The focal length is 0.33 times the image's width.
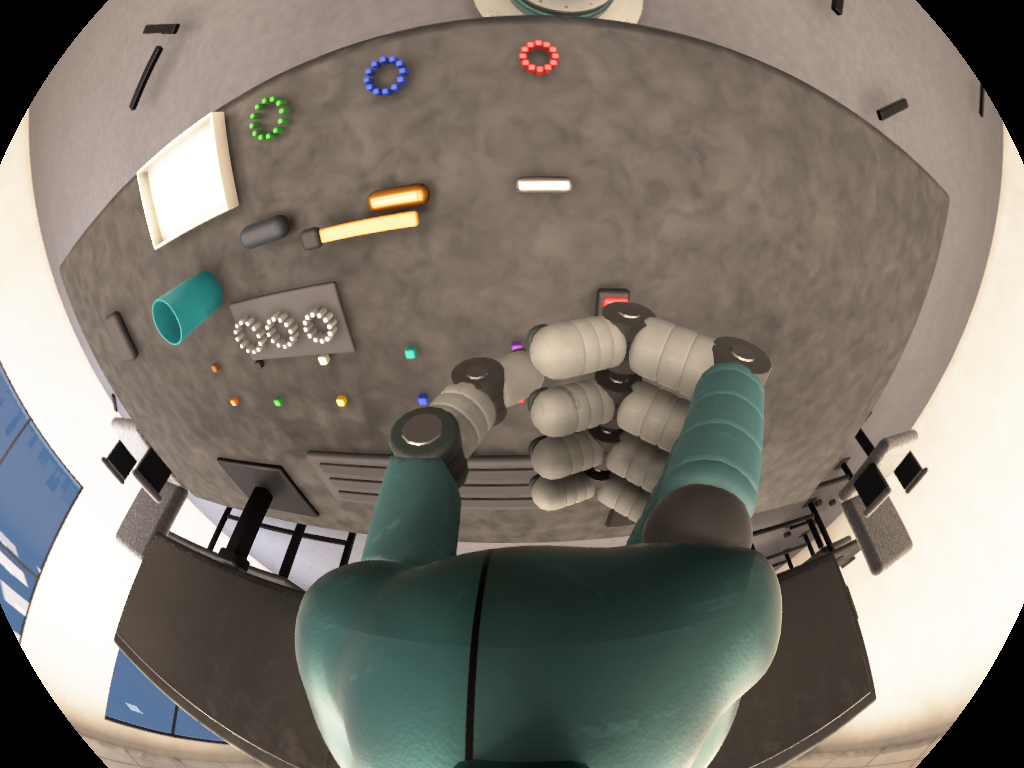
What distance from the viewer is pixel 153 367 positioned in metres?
0.39

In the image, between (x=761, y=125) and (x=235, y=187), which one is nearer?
(x=761, y=125)

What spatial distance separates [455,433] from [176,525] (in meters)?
4.64

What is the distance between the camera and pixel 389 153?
0.24 m

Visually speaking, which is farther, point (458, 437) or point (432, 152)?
point (432, 152)

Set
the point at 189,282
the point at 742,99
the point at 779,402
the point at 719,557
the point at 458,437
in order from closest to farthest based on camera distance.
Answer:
the point at 719,557 → the point at 458,437 → the point at 742,99 → the point at 189,282 → the point at 779,402

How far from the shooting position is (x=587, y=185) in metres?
0.26

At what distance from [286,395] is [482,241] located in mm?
364

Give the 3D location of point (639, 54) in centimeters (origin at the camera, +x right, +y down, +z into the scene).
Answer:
(11.1, -28.6, 17.5)

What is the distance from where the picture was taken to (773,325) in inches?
13.24

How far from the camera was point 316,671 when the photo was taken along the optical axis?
0.03 metres

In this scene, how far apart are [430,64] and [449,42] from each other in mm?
27

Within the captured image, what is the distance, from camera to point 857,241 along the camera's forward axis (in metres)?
0.24

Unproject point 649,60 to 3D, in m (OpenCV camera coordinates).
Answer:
(0.120, -0.282, 0.177)

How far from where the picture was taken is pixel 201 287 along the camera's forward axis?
276 millimetres

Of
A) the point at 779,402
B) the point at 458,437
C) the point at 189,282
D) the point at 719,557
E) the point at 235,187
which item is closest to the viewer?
the point at 719,557

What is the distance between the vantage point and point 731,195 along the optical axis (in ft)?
0.82

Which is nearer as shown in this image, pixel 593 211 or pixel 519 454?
pixel 593 211

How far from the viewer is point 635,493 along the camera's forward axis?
121 mm

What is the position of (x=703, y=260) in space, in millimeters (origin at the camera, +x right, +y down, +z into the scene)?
(201, -129, 296)

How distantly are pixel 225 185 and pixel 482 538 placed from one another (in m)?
0.74

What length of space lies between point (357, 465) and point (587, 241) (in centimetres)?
45.2

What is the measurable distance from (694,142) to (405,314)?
343 mm
